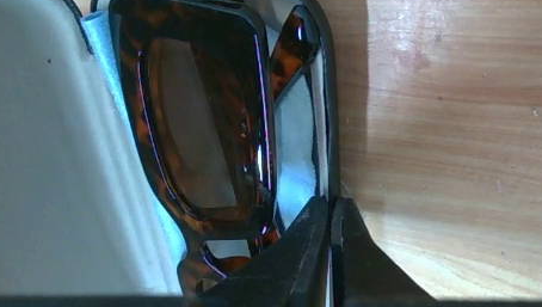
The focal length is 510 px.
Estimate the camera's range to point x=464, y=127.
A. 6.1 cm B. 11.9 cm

B

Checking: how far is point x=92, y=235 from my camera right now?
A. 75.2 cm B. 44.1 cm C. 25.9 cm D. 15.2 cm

D

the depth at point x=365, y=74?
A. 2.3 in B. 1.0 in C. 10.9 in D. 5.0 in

D

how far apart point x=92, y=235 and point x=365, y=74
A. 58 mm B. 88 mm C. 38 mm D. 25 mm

B

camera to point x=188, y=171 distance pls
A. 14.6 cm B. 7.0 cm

A

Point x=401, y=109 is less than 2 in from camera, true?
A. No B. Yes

A

